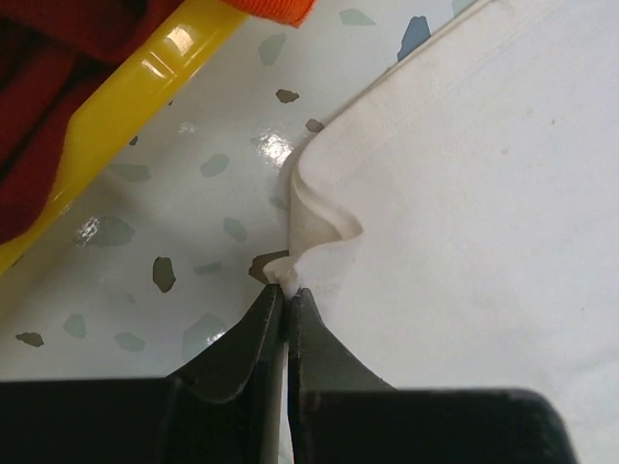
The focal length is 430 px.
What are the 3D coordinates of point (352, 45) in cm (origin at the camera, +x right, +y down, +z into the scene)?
(1.7, -7.4, 16.9)

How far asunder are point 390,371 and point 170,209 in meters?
0.121

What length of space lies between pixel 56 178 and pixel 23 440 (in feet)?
0.245

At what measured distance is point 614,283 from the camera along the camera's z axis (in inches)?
8.98

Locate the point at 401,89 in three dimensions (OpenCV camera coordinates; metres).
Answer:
(0.038, -0.059, 0.177)

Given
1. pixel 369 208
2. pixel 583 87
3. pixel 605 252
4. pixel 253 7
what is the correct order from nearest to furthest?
pixel 253 7
pixel 369 208
pixel 583 87
pixel 605 252

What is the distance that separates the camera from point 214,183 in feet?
0.536

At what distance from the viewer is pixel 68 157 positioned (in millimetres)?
92

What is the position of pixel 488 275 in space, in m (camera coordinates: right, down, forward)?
(0.086, 0.021, 0.205)

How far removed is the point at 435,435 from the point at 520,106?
0.199 meters

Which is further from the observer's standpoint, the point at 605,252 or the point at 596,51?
the point at 605,252

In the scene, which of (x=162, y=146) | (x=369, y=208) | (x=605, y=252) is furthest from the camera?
(x=605, y=252)

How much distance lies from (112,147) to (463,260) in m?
0.159

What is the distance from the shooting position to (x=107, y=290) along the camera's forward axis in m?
0.159

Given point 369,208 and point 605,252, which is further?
point 605,252

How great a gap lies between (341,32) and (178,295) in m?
0.121

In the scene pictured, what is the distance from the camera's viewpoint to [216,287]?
170 mm

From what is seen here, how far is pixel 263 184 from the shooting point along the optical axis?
16.8 centimetres

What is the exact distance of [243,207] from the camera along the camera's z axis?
0.168 metres

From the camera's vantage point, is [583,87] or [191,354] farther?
[583,87]

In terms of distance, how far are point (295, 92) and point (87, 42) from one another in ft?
0.295

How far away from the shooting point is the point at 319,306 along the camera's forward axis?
18.1 cm

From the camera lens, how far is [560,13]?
193 millimetres
